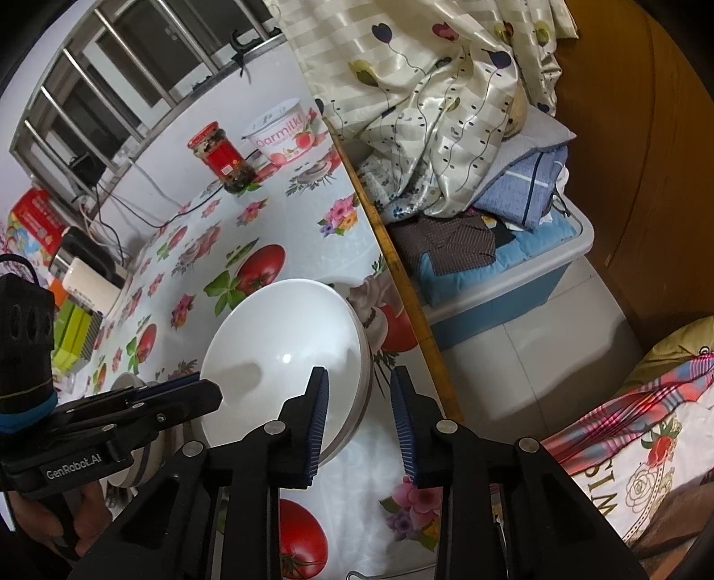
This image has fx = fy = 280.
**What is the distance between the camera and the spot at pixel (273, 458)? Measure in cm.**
6.8 cm.

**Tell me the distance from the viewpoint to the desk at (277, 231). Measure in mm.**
301 mm.

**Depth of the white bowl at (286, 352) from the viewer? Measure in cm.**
17.1 cm.

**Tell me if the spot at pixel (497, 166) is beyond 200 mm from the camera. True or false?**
True.

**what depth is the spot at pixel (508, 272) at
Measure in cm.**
49.8 cm.

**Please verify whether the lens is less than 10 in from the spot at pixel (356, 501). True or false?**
True.

